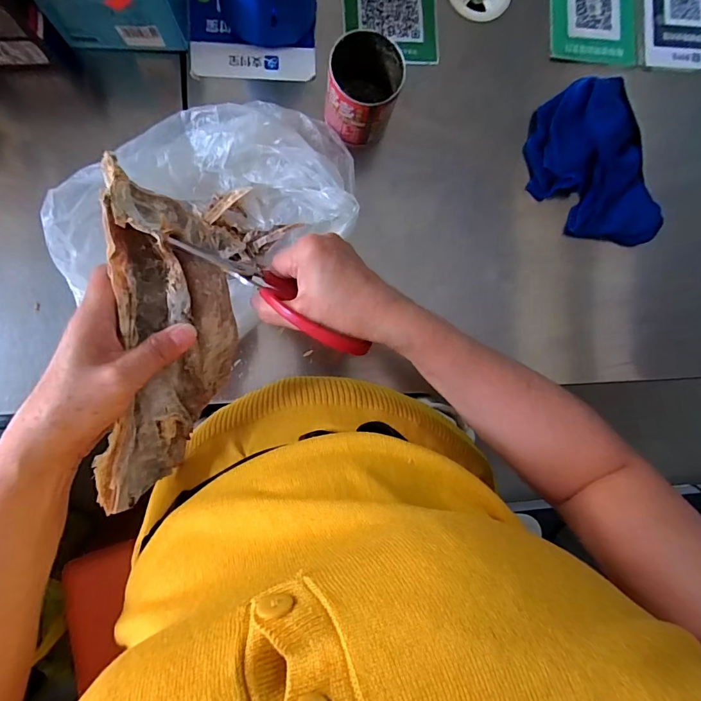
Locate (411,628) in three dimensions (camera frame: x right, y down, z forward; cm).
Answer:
(1.9, 8.9, 13.3)

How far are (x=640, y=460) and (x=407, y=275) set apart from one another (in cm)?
24.5

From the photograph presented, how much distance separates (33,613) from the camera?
0.253 meters

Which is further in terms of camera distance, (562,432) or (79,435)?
(562,432)

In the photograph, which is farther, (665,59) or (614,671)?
(665,59)

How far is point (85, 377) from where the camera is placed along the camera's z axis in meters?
0.242

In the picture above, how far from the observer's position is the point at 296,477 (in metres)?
0.243

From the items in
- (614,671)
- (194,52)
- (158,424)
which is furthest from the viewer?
(194,52)

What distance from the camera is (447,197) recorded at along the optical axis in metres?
0.428

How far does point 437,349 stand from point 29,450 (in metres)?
0.251

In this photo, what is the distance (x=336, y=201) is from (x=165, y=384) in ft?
0.677

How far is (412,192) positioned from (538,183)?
134 mm

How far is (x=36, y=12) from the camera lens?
340 mm

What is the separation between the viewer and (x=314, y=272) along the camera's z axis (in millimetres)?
282

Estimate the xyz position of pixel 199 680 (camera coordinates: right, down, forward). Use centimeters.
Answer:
(-4.7, 10.2, 12.8)

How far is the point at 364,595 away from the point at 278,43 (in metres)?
0.464

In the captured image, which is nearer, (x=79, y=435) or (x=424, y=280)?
(x=79, y=435)

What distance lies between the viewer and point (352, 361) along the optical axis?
0.523 m

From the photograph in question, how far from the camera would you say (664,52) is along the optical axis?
47.8 cm

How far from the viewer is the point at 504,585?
144 mm

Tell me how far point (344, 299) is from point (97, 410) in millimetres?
164

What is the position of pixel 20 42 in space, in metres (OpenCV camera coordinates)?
(-0.282, -0.264, 0.355)

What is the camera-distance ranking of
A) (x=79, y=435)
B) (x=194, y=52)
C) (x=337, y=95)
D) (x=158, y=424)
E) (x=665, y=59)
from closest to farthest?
(x=79, y=435)
(x=158, y=424)
(x=337, y=95)
(x=194, y=52)
(x=665, y=59)
